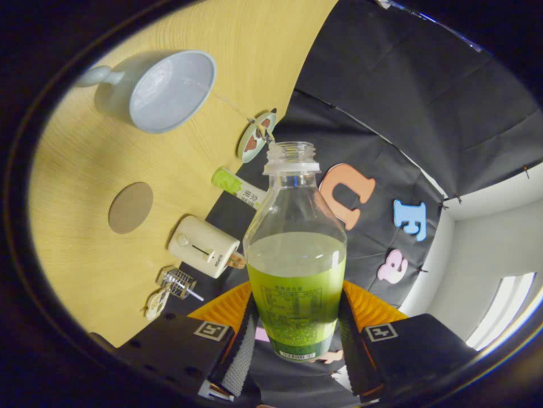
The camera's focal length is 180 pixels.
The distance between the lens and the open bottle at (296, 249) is 3.5 in.
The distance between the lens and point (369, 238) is 34.6 in.
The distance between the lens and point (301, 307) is 3.5 in.
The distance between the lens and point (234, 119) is 20.3 in.
